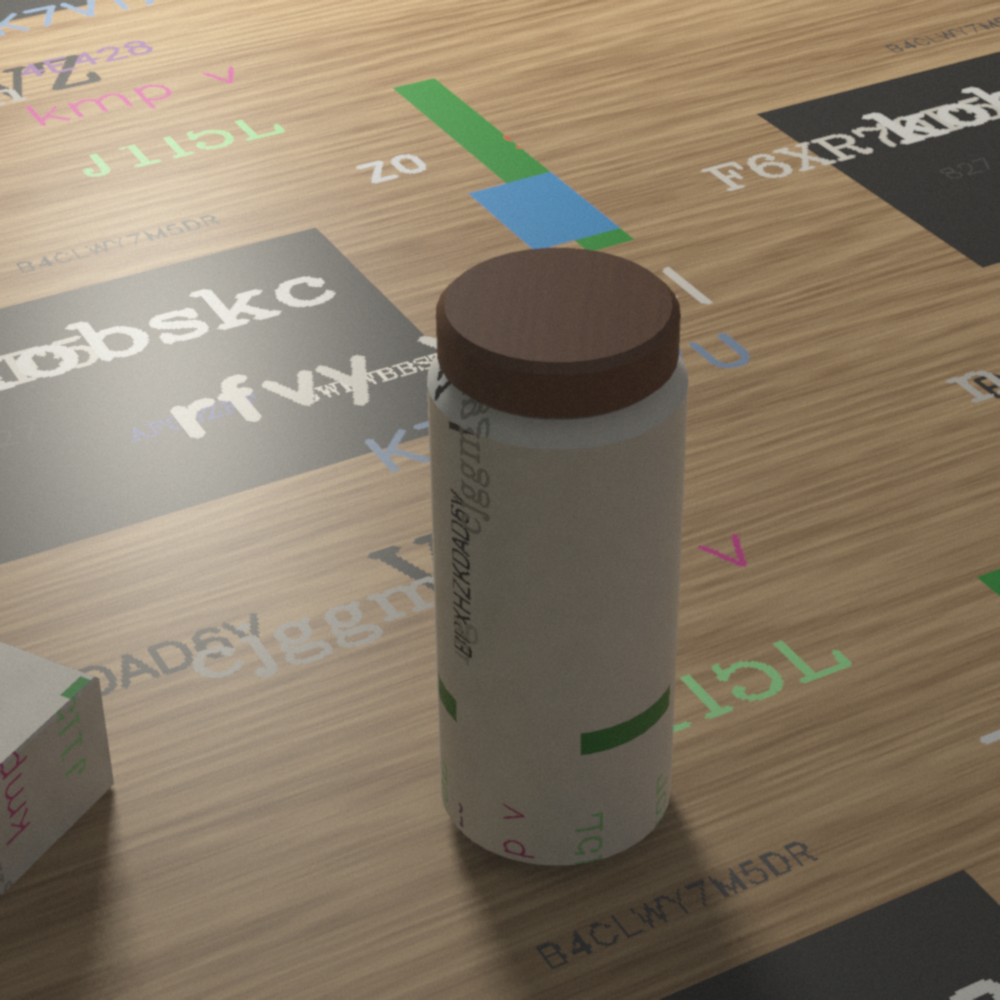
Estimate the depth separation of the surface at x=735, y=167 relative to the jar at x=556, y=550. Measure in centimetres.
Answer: 39 cm
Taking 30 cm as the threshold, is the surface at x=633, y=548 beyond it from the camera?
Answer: yes
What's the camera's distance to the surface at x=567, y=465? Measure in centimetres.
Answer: 51 cm
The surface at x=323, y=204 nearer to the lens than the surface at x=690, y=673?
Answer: no
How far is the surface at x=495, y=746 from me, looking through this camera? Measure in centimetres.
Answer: 56 cm
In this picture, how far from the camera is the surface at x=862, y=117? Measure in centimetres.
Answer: 95 cm
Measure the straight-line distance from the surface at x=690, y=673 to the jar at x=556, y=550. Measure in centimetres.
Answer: 14 cm
